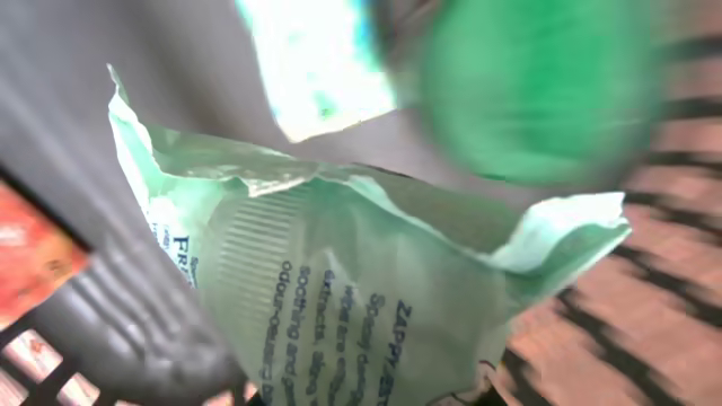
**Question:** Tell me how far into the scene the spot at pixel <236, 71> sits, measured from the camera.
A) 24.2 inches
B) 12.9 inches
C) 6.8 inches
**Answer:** C) 6.8 inches

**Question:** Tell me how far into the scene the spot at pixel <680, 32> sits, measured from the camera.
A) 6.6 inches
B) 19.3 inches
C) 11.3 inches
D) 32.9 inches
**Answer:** A) 6.6 inches

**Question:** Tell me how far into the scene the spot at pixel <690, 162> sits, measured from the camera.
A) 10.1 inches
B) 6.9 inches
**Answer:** B) 6.9 inches

